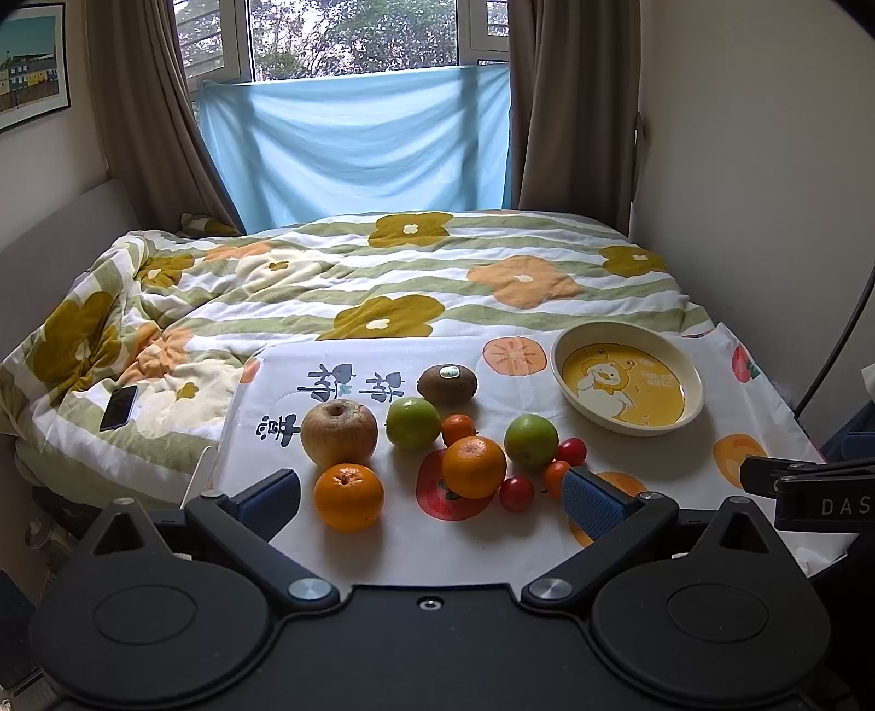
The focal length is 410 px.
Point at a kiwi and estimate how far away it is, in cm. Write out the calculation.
Location: (448, 383)
Edges: (417, 385), (477, 385)
Apparent size = 477 - 417 = 60 px
True size ~ 6.5 cm
Distance from the camera = focal length * true size / apparent size = 410 * 6.5 / 60 = 44.4 cm
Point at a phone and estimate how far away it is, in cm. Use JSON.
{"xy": [120, 403], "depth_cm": 72.7}
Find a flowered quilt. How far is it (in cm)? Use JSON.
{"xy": [171, 317], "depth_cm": 98.0}
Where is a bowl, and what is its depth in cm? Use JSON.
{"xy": [630, 378], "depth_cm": 46.6}
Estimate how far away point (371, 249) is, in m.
1.21
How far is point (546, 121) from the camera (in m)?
1.27
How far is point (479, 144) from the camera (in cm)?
149.8
